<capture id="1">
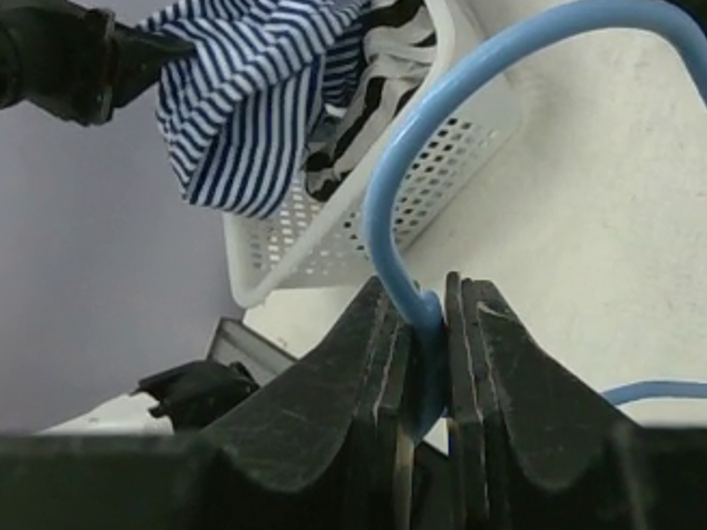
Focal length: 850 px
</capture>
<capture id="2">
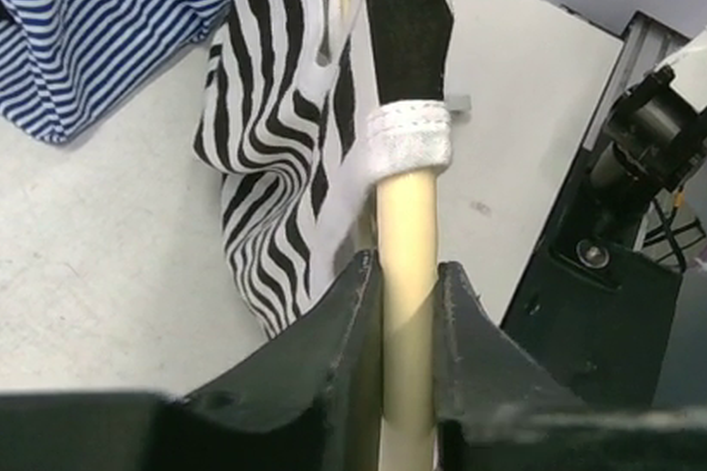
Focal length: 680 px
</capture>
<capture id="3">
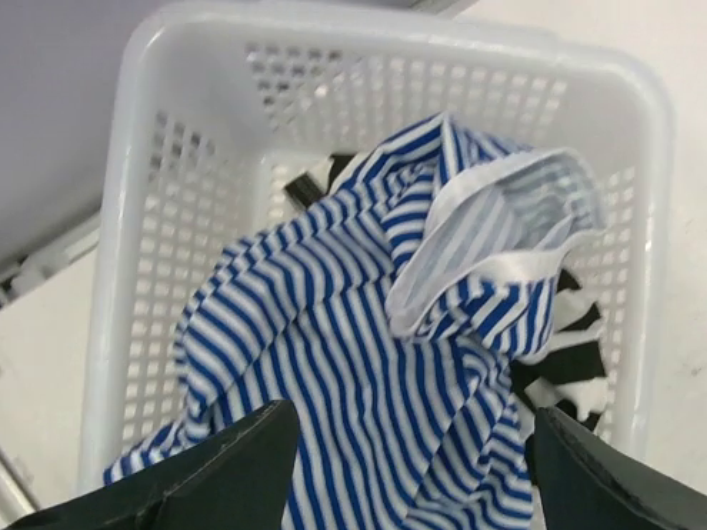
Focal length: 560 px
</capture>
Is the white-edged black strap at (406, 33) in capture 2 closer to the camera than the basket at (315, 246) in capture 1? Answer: Yes
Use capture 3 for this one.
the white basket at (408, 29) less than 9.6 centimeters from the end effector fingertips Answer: No
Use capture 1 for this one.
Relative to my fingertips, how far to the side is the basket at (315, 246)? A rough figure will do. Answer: Left by 8 centimeters
